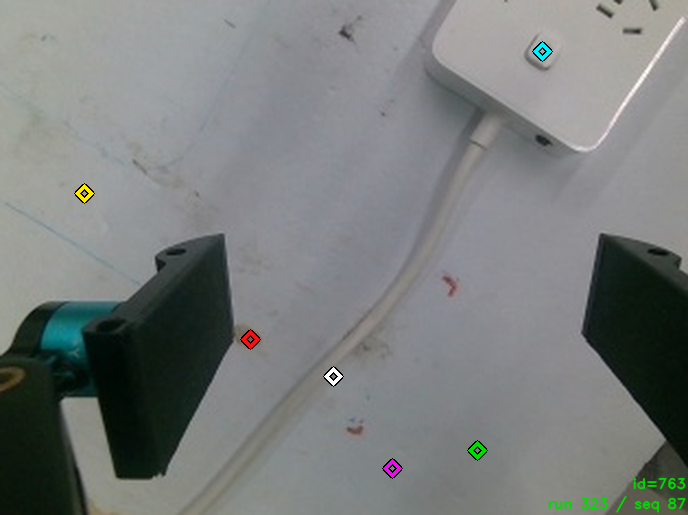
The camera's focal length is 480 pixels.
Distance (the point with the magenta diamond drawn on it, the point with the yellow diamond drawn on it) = 22.2 cm
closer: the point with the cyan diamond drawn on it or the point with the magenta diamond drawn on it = The point with the cyan diamond drawn on it
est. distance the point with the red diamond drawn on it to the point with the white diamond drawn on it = 4.9 cm
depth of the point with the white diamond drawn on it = 25.6 cm
